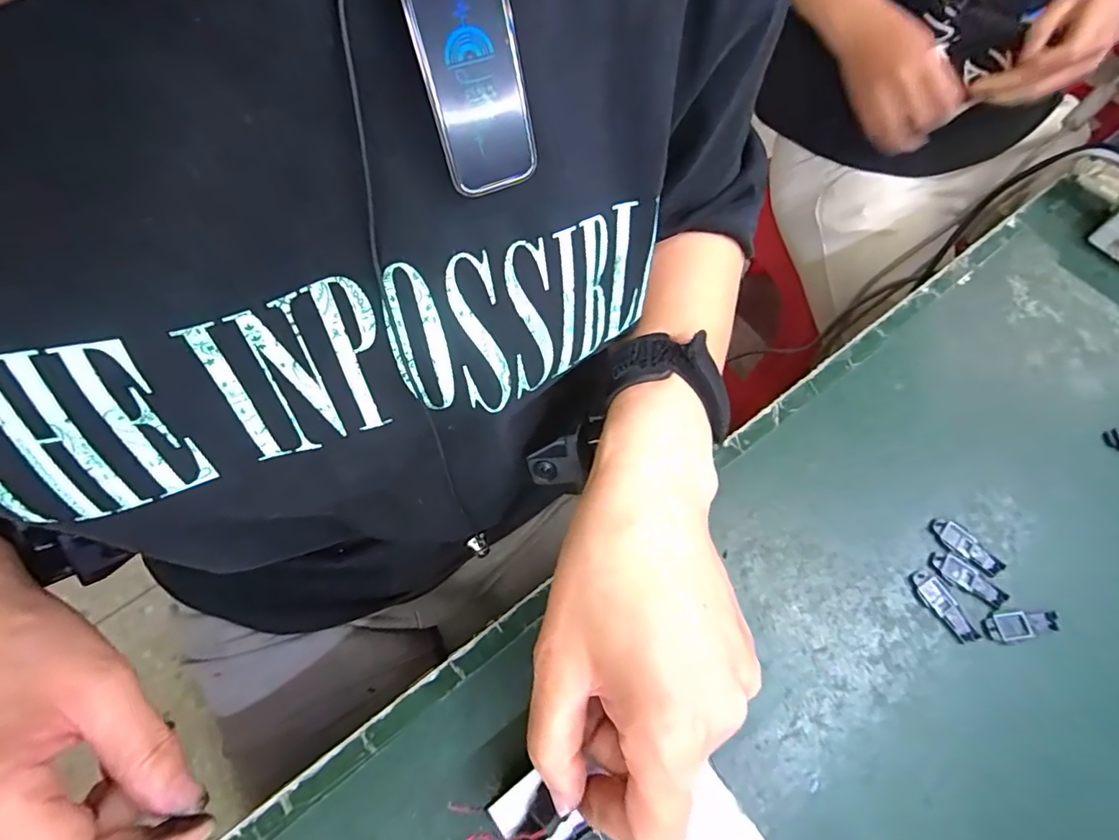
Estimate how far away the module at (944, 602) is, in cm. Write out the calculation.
Edges: (916, 571), (967, 642)
Actual span ~ 4.6 cm
Span in the image = sqrt((967 - 916)**2 + (642 - 571)**2) = 87 px
Focal length ~ 550 px
Depth = focal length * actual span / span in the image = 550 * 4.6 / 87 = 29.1 cm
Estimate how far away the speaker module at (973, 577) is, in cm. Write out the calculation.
Edges: (931, 555), (1003, 602)
Actual span ~ 4.7 cm
Span in the image = sqrt((1003 - 931)**2 + (602 - 555)**2) = 86 px
Depth = focal length * actual span / span in the image = 550 * 4.7 / 86 = 30.1 cm
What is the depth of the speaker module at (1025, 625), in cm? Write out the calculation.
Edges: (984, 629), (1057, 622)
Actual span ~ 3.8 cm
Span in the image = sqrt((1057 - 984)**2 + (629 - 622)**2) = 73 px
Depth = focal length * actual span / span in the image = 550 * 3.8 / 73 = 28.6 cm
